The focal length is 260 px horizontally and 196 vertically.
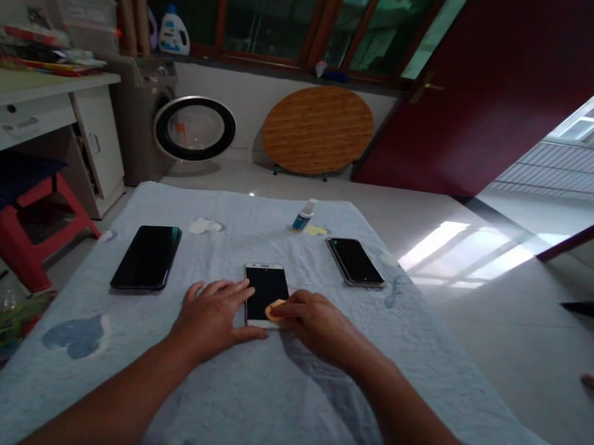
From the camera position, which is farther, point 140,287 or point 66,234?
point 66,234

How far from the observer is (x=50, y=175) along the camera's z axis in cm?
66.3

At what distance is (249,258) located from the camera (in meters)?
0.485

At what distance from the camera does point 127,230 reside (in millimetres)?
458

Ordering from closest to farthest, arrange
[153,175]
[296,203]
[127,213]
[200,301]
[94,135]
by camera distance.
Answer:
[200,301]
[127,213]
[296,203]
[94,135]
[153,175]

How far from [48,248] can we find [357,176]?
2.137 metres

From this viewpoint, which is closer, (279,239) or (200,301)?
(200,301)

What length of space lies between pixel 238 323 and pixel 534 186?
4.724m

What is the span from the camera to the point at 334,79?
1769 millimetres

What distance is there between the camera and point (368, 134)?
6.513 feet

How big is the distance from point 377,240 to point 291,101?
5.281ft

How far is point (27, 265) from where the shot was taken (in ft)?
2.295

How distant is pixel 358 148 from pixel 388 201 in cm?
57.8

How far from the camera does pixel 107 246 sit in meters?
0.415

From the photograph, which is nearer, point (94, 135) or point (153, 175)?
point (94, 135)

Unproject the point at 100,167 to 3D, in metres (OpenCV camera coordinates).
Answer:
(-0.817, -0.303, 0.915)

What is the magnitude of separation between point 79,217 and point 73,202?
83 millimetres

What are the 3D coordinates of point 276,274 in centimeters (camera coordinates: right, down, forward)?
(-4.0, 12.4, 47.1)

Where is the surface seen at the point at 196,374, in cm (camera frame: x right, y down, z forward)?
(-12.0, 23.8, 30.3)

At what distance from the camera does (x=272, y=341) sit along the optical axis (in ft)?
1.198

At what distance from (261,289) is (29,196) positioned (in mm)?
789

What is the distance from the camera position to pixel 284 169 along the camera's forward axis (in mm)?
2072

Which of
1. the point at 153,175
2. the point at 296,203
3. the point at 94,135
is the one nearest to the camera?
the point at 296,203
